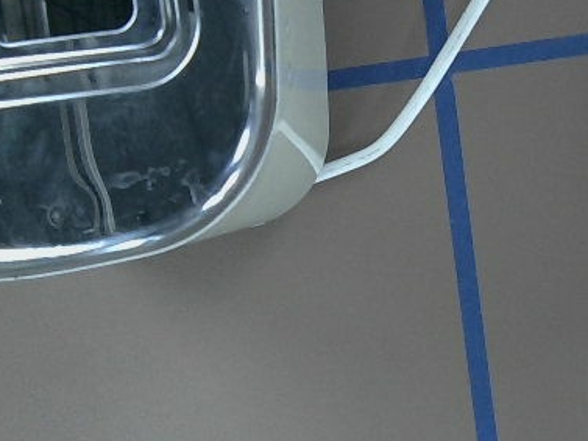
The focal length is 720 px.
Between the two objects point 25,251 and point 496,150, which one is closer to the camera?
point 25,251

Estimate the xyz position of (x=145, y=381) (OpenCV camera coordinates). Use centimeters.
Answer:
(-7.6, 8.3, 38.1)

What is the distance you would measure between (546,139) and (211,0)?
22.0cm

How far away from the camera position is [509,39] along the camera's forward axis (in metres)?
0.346

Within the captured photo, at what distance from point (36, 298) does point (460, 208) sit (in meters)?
0.223

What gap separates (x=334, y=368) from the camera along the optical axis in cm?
36.7

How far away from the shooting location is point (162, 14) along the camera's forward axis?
0.592 feet

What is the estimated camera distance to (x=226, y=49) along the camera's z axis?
0.587ft

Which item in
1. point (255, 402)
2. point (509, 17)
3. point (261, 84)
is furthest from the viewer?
point (255, 402)

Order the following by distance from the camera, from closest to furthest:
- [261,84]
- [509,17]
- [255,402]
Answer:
[261,84], [509,17], [255,402]

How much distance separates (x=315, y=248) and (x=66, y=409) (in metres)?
0.157

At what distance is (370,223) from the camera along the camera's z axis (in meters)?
0.360

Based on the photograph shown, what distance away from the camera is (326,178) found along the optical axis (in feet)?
1.163

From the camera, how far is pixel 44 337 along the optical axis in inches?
15.27

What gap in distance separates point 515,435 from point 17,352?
26.0cm

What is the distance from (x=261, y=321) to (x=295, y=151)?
0.140 meters

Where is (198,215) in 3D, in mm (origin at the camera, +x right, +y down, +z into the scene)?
(-24, -1, 183)

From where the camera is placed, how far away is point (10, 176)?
18.7cm

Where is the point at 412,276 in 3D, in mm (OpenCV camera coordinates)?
(59, 28, 358)

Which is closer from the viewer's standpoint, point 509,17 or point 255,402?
point 509,17

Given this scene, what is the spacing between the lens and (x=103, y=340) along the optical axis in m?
0.383

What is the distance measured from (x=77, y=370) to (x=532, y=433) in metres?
0.236

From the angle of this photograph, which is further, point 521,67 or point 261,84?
point 521,67
